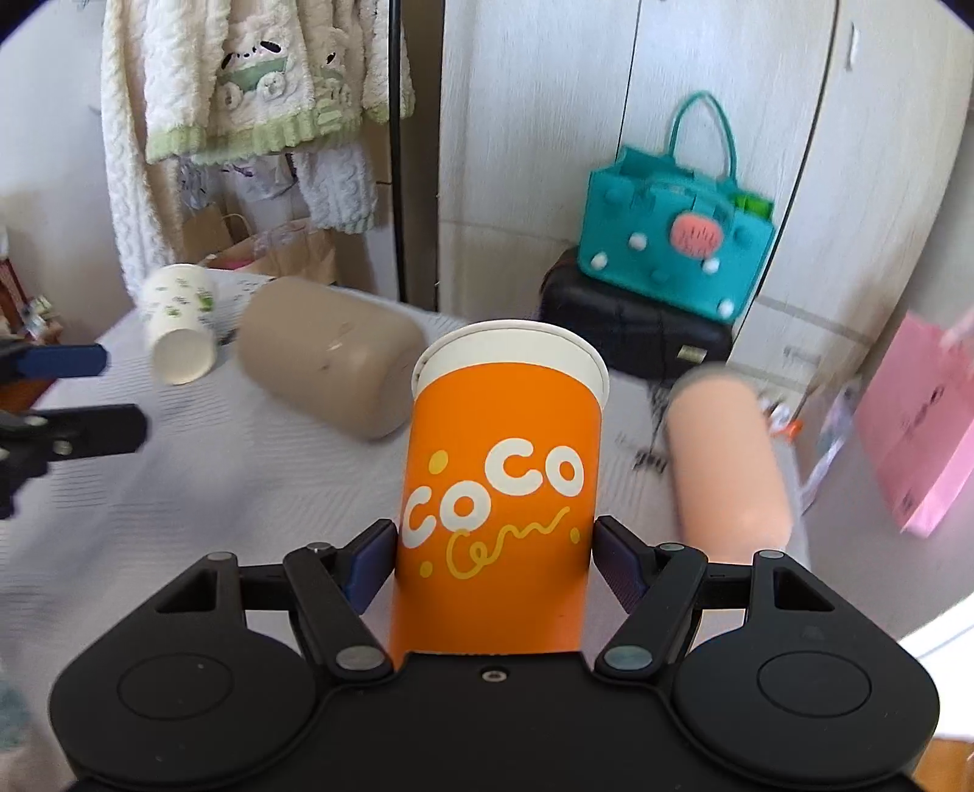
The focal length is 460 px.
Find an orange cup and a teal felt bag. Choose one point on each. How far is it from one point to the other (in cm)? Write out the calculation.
Orange cup: at (502, 463), depth ~ 12.9 cm
Teal felt bag: at (674, 234), depth ~ 59.6 cm
Offset in the image plane ~ 40.1 cm
Depth offset = 59.6 - 12.9 = 46.7 cm
Total distance = sqrt(offset in the image plane**2 + depth offset**2) = sqrt(40.1**2 + 46.7**2) = 61.6 cm
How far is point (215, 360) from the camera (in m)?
0.310
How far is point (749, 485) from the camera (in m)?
0.196
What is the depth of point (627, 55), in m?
0.572
